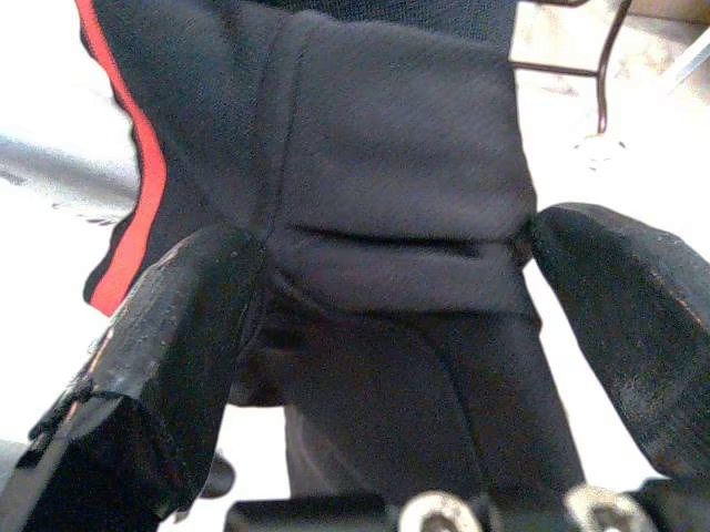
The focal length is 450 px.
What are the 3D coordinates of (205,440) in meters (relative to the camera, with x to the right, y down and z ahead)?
(-0.023, 0.027, 0.069)

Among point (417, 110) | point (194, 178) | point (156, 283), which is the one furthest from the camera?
point (194, 178)

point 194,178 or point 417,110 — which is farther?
point 194,178

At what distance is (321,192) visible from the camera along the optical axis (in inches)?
4.00

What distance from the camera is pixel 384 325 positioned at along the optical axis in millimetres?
104

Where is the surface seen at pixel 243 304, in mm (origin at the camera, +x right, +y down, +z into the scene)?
(-22, 8, 86)

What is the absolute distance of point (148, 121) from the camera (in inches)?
4.64

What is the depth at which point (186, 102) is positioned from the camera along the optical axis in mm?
107

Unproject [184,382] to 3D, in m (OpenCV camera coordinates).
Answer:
(-0.024, 0.017, 0.063)

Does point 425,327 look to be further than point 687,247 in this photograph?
Yes

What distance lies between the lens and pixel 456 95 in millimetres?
95

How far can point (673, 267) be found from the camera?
0.07m

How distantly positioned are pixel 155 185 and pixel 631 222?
0.393 ft

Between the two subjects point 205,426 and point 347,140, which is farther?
point 347,140

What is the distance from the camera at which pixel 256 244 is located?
0.09 metres

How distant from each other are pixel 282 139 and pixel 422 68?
0.111ft

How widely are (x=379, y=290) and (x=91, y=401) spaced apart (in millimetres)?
61

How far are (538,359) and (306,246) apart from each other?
0.06 m

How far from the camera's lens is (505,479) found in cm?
10.4

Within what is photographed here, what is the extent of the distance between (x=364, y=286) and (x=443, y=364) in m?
0.03

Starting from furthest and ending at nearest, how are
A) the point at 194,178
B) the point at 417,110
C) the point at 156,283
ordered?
the point at 194,178, the point at 417,110, the point at 156,283

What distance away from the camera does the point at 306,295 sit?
10.9 cm
